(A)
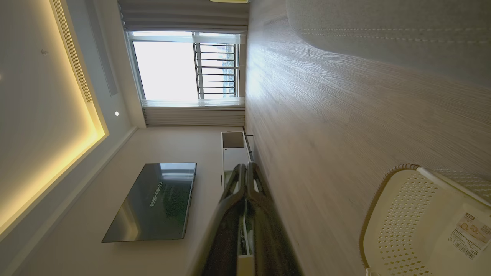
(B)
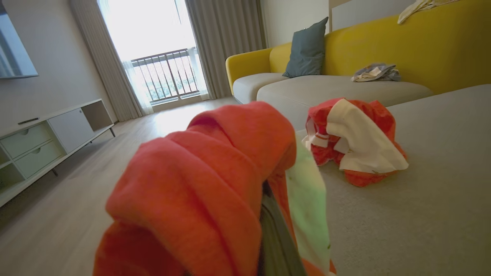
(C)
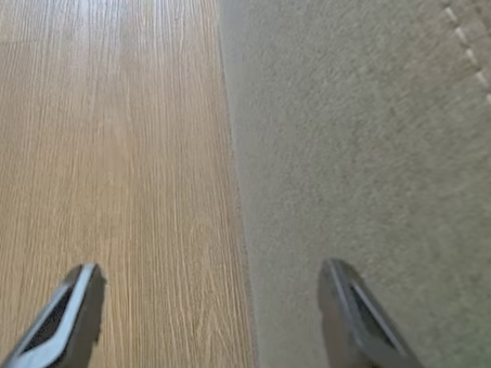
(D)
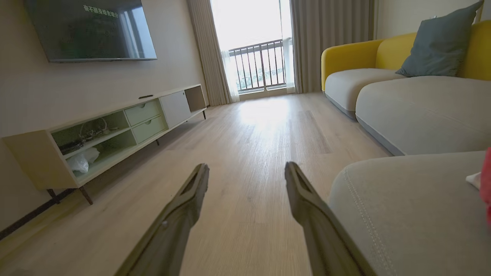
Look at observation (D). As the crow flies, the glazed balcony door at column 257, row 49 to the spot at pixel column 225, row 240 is 11 feet.
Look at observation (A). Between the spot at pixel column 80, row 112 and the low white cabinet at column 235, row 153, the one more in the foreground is the low white cabinet at column 235, row 153.
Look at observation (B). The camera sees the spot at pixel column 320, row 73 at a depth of 5 feet.
